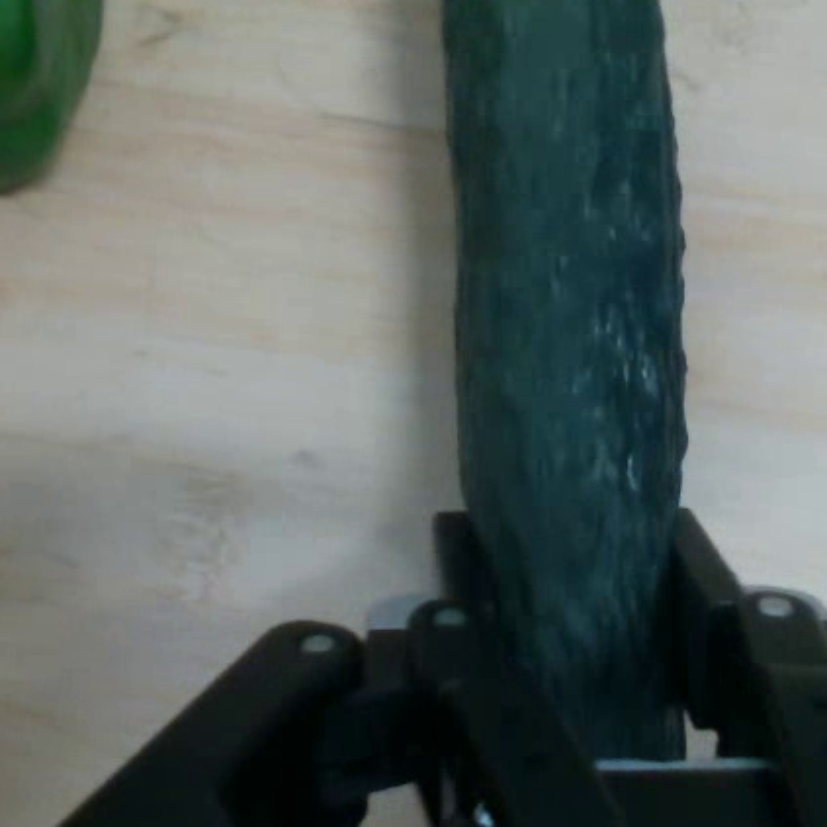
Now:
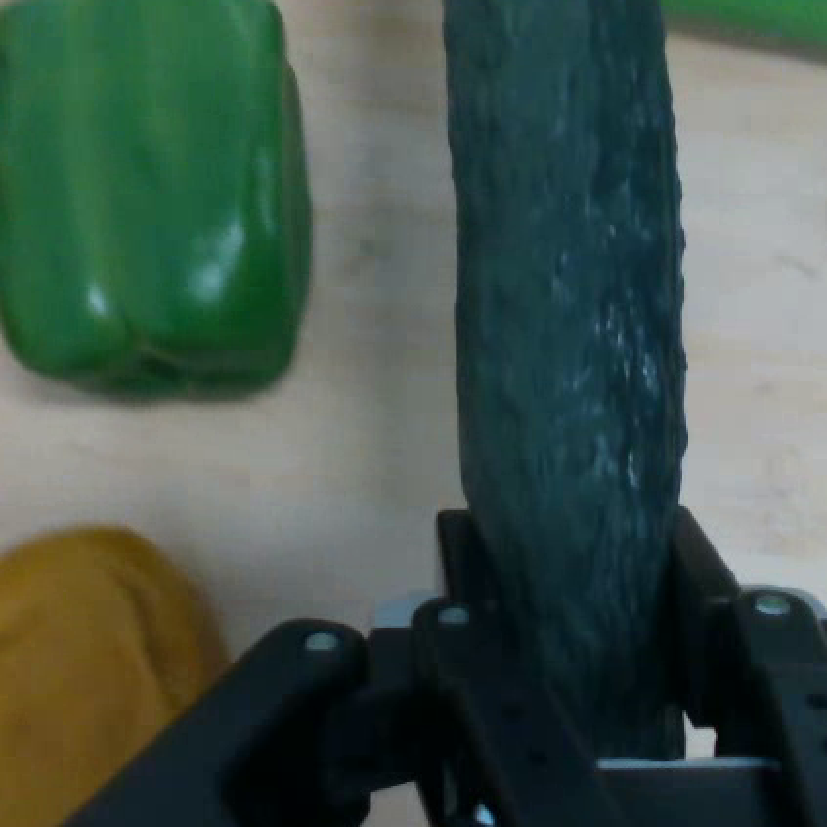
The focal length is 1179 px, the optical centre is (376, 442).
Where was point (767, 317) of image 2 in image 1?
hidden
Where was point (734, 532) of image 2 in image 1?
hidden
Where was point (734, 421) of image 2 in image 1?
hidden
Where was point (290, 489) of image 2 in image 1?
[58, 305]
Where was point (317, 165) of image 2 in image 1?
out of view
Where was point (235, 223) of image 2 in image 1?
out of view
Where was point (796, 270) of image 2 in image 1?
[672, 88]
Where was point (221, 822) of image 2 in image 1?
on the gripper
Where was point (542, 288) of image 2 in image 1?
moved
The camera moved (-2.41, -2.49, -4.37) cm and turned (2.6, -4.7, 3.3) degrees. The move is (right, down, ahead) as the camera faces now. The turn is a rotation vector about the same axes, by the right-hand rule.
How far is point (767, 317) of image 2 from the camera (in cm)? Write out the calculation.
Same point in image 1: hidden, so can't triangulate
Depth by eye ≈ 28.7 cm
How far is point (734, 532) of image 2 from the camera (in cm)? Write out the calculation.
Same point in image 1: hidden, so can't triangulate
Depth by eye ≈ 27.6 cm
